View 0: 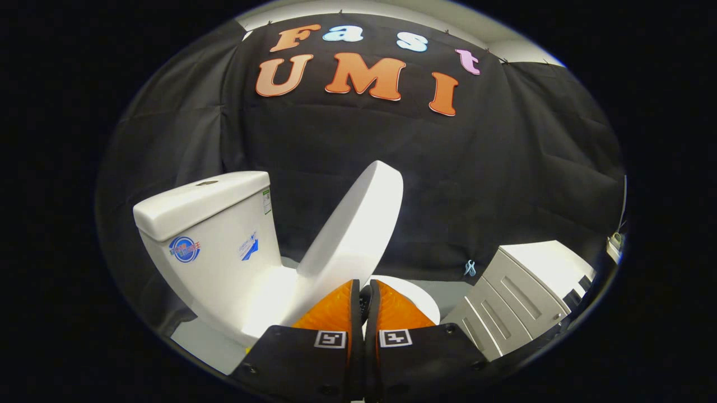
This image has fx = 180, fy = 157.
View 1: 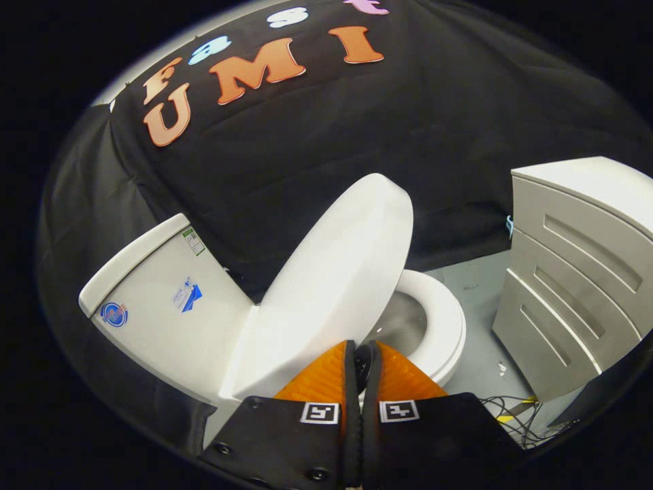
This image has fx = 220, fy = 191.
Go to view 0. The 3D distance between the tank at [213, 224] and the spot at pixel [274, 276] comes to 33.6 cm.
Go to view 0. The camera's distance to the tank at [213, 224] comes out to 22.7 cm.
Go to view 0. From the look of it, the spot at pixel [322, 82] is 75.5 cm from the camera.
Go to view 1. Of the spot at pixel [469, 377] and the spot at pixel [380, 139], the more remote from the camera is the spot at pixel [380, 139].
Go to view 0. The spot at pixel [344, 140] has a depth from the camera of 89.2 cm.
